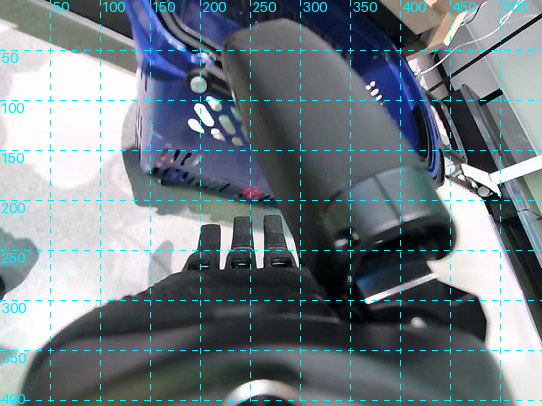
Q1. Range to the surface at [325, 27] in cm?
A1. 40.5 cm

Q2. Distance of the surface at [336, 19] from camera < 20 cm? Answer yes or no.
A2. No

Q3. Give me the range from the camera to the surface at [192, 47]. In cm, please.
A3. 18.6 cm

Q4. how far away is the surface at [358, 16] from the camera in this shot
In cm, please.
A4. 39.9 cm

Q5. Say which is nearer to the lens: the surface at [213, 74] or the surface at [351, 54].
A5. The surface at [213, 74]

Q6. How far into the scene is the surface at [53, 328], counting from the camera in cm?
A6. 28.1 cm

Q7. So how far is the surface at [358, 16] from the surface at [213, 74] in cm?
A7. 33.7 cm

